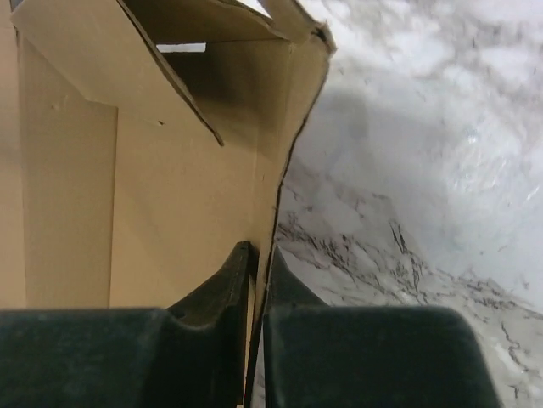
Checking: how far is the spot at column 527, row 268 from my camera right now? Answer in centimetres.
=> Approximately 17 cm.
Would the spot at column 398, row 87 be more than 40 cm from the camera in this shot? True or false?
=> False
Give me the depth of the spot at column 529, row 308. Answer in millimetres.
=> Close to 174 mm.
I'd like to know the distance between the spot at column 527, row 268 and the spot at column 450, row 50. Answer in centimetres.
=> Straight line: 12 cm.
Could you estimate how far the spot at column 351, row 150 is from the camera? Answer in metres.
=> I'd estimate 0.19 m.
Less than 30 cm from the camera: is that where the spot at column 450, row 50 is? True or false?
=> True
